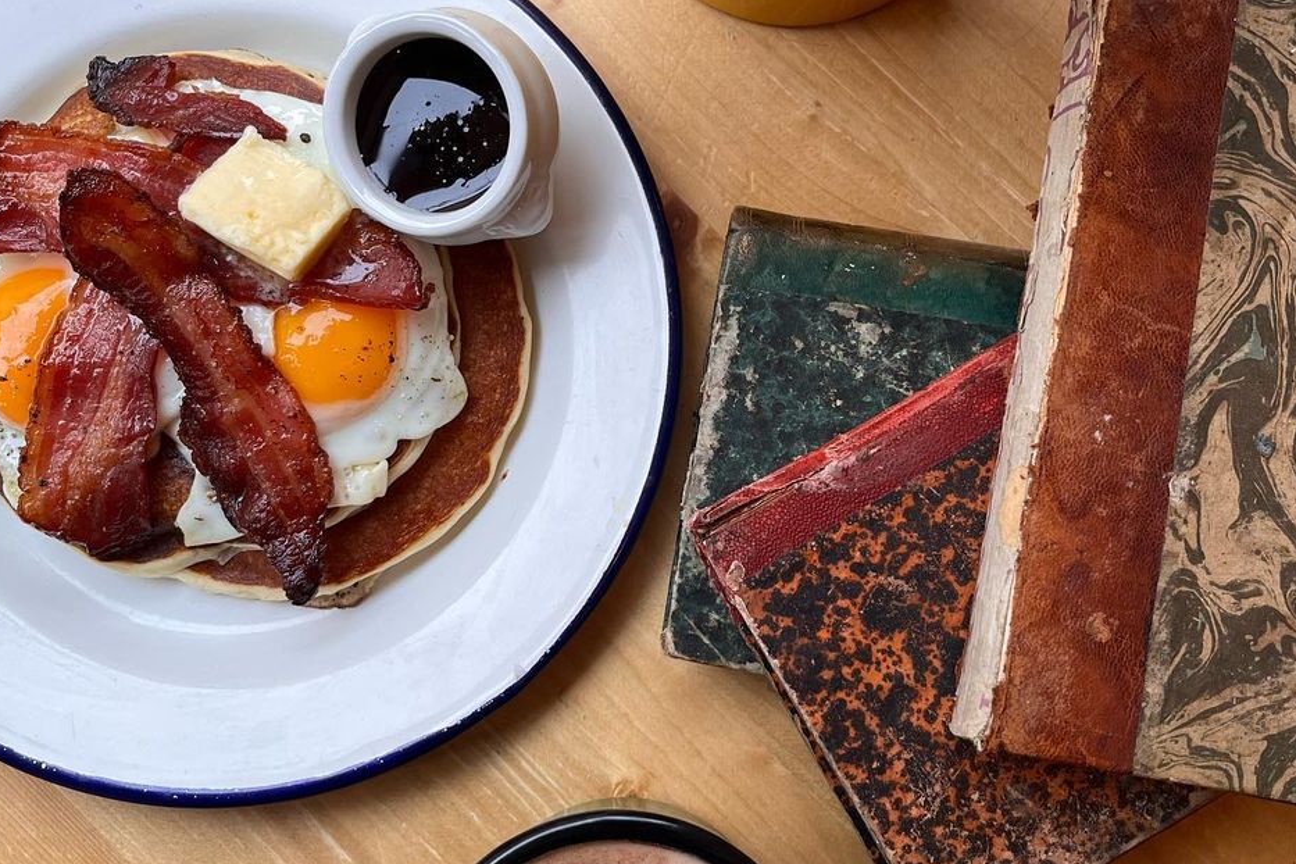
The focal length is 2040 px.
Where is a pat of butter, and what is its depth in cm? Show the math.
Location: (267, 204)
Opposite edges: (195, 181), (336, 228)
Size in the image = sqrt((336 - 195)^2 + (228 - 181)^2) = 149 px
Actual size: about 3.8 cm
Distance from the camera = focal length * actual size / size in the image = 2040 * 3.8 / 149 = 52.0 cm
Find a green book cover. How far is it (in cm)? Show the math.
Location: (817, 366)
Opposite edges: (663, 643), (914, 238)
Size in the image = sqrt((914 - 663)^2 + (643 - 238)^2) = 476 px
Actual size: about 12.3 cm
Distance from the camera = focal length * actual size / size in the image = 2040 * 12.3 / 476 = 52.7 cm
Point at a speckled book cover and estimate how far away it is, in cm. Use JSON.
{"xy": [896, 660], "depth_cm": 50.4}
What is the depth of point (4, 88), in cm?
53.6
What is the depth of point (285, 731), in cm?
52.7
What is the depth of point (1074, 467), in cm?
45.9
